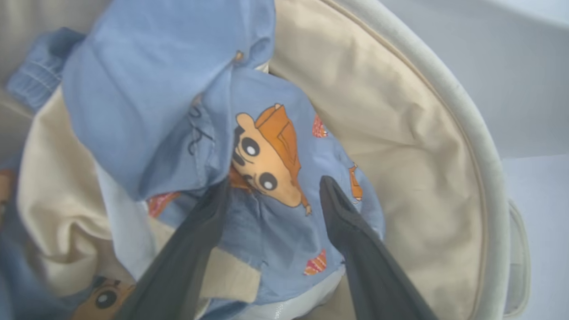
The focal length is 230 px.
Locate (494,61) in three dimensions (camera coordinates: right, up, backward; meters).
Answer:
(0.127, 0.059, -0.132)

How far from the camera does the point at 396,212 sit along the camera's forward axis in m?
0.19

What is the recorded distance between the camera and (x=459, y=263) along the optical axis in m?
0.15

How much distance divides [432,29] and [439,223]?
5.20 inches

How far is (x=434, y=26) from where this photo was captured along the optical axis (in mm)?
128

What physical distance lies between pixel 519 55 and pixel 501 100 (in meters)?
0.03

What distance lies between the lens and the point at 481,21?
0.12m

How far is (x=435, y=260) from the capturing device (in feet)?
0.54

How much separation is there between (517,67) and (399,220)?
129 mm

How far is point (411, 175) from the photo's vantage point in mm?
177

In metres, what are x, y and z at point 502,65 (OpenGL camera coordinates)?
(0.132, 0.057, -0.132)

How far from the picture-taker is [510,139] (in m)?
0.19

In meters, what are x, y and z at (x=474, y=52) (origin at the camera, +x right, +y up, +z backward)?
(0.114, 0.064, -0.131)

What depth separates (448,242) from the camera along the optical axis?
162 millimetres

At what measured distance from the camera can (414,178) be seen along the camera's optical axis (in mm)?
177

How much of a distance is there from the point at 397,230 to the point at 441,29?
14.7cm
